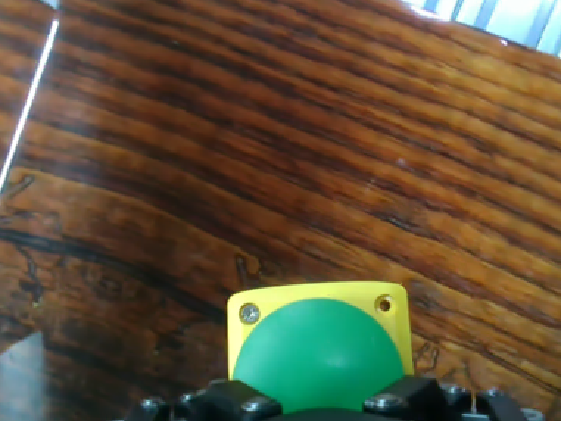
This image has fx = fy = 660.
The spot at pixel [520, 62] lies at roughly 0.487 meters from the camera.
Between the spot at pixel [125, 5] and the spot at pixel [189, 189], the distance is 0.152 meters.
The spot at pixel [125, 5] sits 0.532 meters from the camera.
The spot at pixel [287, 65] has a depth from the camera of 0.515 meters.
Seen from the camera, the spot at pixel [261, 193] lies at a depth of 0.527 meters.
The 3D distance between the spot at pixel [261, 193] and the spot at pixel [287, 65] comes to 0.102 meters.
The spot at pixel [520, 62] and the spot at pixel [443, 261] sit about 0.161 meters from each other.
